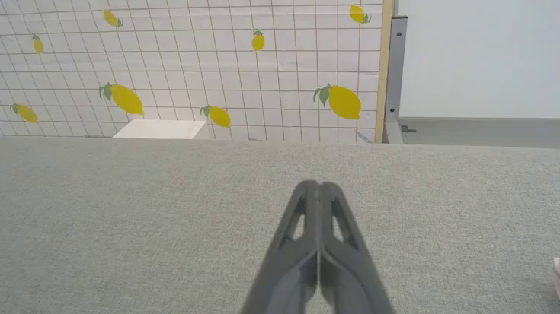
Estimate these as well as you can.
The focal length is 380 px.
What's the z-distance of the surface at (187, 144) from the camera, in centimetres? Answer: 48.6 centimetres
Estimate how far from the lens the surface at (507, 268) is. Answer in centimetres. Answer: 26.4 centimetres
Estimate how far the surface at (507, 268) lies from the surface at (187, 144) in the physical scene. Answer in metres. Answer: 0.374 metres
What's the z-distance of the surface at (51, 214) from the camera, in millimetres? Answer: 366 millimetres
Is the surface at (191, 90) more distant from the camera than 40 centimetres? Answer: yes
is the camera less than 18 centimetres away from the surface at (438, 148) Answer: no
